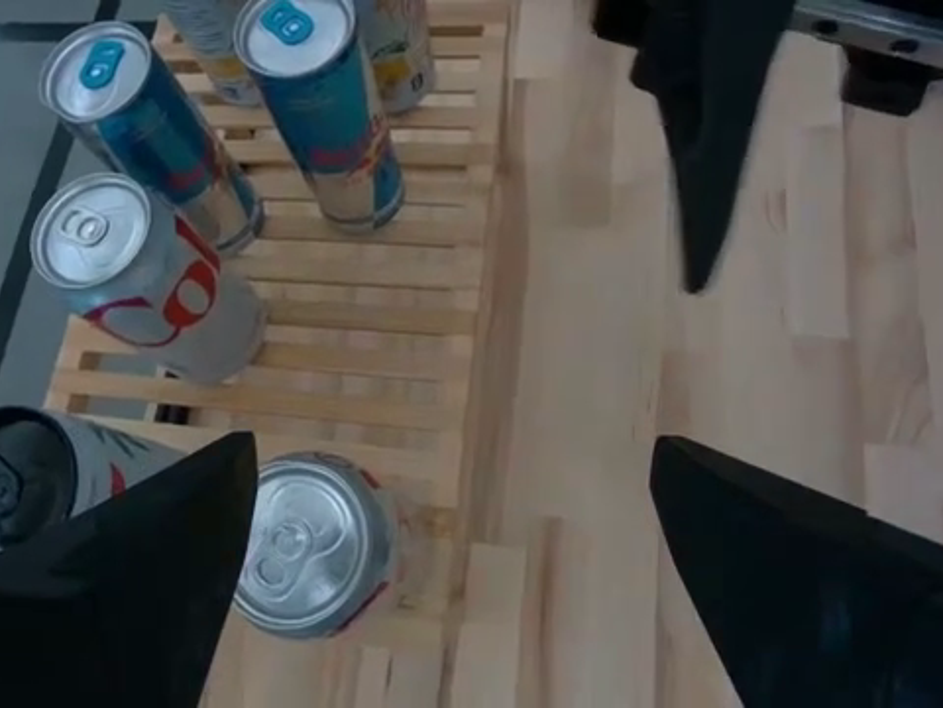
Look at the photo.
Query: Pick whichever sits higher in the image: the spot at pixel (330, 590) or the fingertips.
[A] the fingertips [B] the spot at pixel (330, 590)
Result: [A] the fingertips
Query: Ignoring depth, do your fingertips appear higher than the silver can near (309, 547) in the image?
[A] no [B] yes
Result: [B] yes
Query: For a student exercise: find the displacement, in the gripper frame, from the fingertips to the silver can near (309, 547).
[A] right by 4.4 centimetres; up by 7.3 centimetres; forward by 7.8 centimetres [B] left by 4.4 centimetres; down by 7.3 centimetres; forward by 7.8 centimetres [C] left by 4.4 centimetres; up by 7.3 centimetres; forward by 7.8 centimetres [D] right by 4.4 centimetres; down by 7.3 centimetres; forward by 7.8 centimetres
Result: [B] left by 4.4 centimetres; down by 7.3 centimetres; forward by 7.8 centimetres
